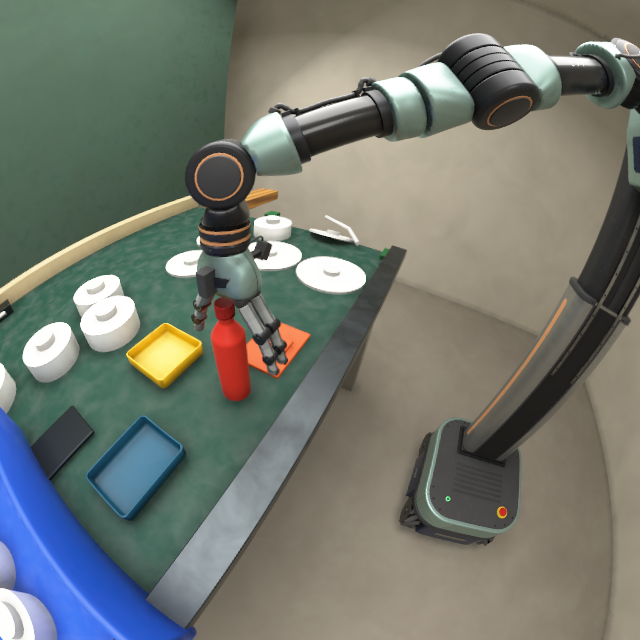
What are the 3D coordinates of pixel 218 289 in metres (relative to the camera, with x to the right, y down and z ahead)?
(-0.116, -0.035, 0.305)

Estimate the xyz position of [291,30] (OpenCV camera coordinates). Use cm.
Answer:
(-23.4, -237.5, 140.7)

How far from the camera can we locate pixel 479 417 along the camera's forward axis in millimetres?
849

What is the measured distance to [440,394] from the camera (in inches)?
55.89

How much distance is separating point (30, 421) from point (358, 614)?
1.105 metres

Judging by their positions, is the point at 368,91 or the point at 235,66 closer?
the point at 368,91

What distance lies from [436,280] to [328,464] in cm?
174.0

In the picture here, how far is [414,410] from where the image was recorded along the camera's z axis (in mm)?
1325

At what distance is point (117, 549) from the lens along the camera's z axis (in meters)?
0.216

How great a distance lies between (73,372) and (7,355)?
0.297m

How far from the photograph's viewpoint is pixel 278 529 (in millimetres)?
824

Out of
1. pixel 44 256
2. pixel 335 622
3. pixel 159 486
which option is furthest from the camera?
pixel 44 256

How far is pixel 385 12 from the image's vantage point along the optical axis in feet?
3.620

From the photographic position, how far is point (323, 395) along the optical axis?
1.468 ft

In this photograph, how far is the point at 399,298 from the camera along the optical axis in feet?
7.031

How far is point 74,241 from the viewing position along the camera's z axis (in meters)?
0.939

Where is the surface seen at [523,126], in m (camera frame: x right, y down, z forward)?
(1.401, -1.332, 1.236)

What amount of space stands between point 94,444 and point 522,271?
8.336ft

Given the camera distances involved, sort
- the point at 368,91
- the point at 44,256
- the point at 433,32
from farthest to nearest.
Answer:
1. the point at 433,32
2. the point at 44,256
3. the point at 368,91

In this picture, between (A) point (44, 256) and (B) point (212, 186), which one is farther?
(A) point (44, 256)

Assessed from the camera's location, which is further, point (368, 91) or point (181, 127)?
point (181, 127)

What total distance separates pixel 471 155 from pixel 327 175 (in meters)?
1.151

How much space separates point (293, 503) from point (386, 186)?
211.3 cm
